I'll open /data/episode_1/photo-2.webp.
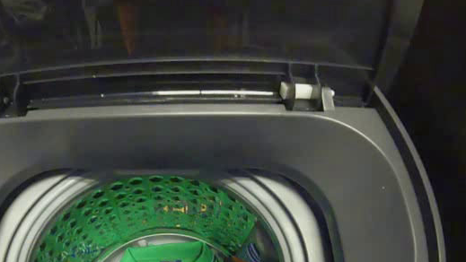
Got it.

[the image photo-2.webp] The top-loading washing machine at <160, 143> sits 0.210 m from the camera.
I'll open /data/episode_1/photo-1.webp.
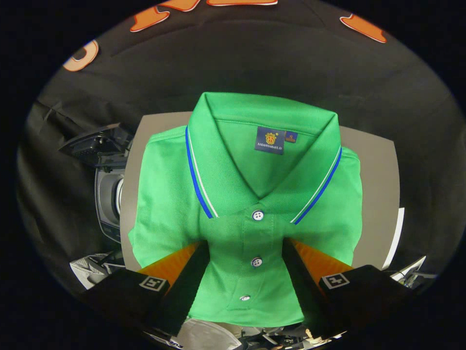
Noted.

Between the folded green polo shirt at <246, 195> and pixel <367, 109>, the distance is 0.695 m.
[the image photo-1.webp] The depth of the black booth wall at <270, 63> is 0.342 m.
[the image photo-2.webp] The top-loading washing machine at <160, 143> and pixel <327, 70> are 0.141 m apart.
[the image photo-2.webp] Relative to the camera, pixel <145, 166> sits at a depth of 0.227 m.
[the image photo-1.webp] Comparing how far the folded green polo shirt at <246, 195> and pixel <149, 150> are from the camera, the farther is pixel <149, 150>.
